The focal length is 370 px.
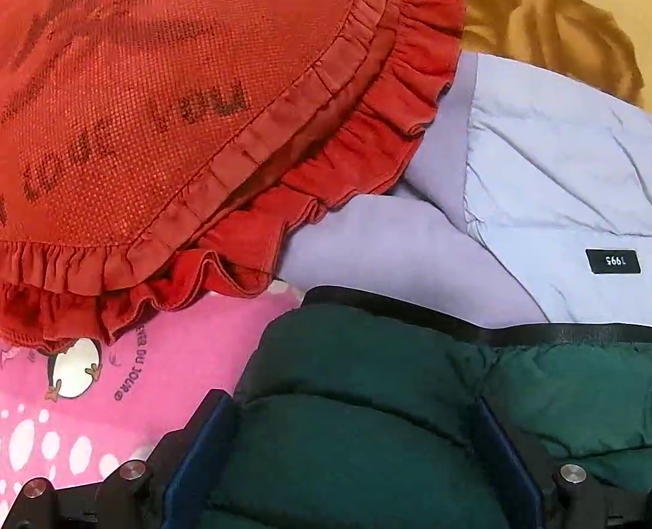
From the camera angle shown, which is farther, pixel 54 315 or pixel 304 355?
pixel 54 315

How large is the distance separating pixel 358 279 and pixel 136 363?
4.34 inches

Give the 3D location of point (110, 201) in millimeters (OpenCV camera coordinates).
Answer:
(-96, -31, 144)

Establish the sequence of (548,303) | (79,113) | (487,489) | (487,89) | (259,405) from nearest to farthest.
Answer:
(487,489), (259,405), (79,113), (548,303), (487,89)

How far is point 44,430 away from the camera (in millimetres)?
116

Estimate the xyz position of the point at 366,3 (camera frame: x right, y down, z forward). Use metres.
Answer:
(0.021, -0.162, 0.184)

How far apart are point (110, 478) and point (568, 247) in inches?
9.02

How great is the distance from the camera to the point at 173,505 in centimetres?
6.2

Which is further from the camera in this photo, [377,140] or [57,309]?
[377,140]

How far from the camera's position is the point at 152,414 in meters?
0.124

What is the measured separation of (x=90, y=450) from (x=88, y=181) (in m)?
0.114

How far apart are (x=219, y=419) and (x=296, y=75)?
15.7cm

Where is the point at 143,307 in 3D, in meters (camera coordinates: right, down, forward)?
(-0.089, 0.019, 0.163)

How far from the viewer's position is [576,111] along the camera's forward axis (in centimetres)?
19.1

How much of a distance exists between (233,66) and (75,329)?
144 millimetres

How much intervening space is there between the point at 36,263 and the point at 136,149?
0.244ft

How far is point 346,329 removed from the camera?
0.417 ft

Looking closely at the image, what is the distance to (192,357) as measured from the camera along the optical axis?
14.5 cm

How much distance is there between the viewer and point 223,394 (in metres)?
0.101

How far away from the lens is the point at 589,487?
0.055 m

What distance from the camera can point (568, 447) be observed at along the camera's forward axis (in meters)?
0.097

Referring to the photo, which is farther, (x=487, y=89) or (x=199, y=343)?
(x=487, y=89)

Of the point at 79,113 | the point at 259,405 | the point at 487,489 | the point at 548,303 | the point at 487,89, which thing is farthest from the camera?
the point at 487,89
